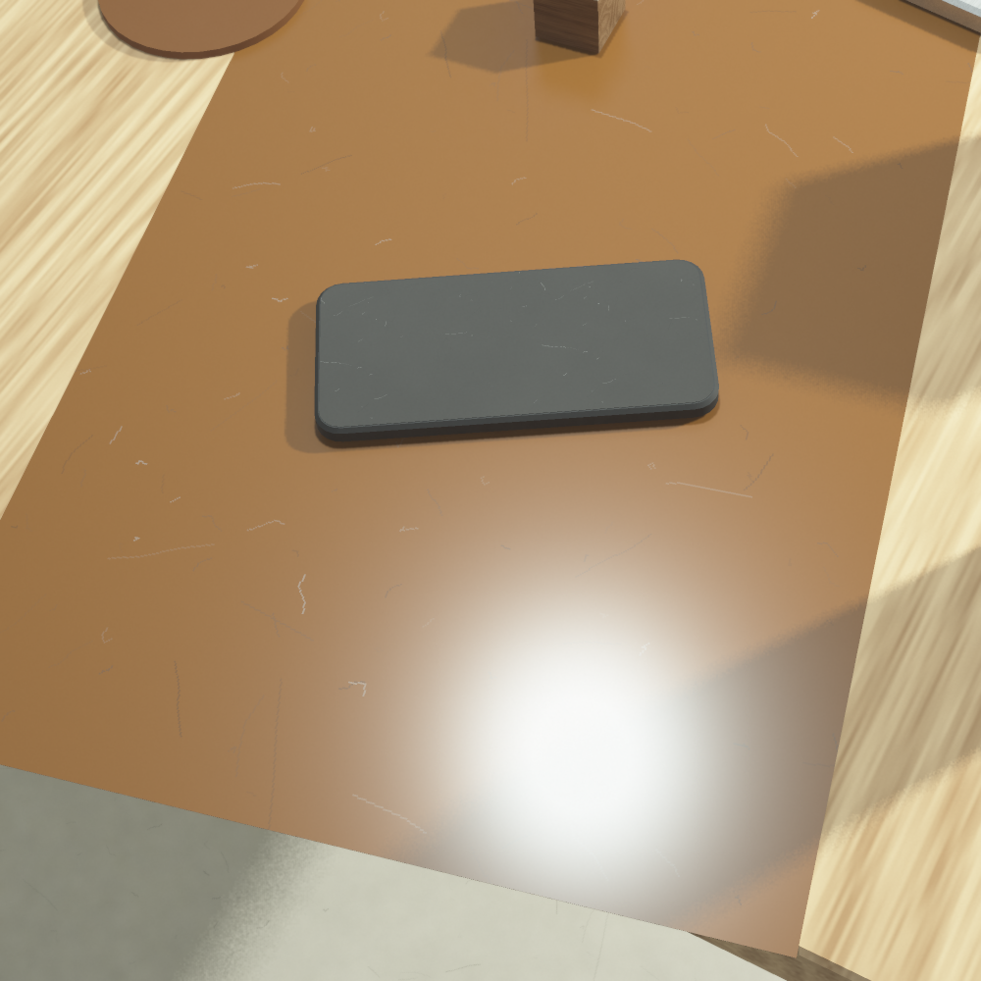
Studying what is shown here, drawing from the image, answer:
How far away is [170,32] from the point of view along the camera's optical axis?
0.82m

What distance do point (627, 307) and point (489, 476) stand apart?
0.288ft

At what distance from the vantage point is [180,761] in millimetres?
629

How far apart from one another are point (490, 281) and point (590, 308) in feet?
0.14

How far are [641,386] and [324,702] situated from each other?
0.546ft

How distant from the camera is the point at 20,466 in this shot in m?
0.70

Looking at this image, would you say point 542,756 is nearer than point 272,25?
Yes

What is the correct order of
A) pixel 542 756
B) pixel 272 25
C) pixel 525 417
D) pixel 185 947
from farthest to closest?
1. pixel 185 947
2. pixel 272 25
3. pixel 525 417
4. pixel 542 756

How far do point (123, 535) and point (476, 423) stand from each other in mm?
134

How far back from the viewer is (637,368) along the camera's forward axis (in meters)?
0.70

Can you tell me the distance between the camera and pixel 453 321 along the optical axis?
0.72 metres

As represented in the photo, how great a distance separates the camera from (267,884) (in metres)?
1.49

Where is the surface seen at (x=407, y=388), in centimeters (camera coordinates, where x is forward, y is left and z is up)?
(70.0, 3.1, 3.8)

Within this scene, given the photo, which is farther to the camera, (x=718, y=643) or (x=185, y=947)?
(x=185, y=947)

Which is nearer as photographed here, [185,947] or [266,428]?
[266,428]

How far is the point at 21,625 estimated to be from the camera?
66.3cm

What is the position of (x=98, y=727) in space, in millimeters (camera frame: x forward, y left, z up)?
(638, 132, -80)

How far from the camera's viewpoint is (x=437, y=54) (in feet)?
2.66

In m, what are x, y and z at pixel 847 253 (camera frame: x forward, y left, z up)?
(0.734, -0.139, 0.092)

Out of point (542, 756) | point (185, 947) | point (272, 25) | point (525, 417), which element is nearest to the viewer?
point (542, 756)

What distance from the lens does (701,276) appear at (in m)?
0.72

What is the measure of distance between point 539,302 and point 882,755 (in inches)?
8.61
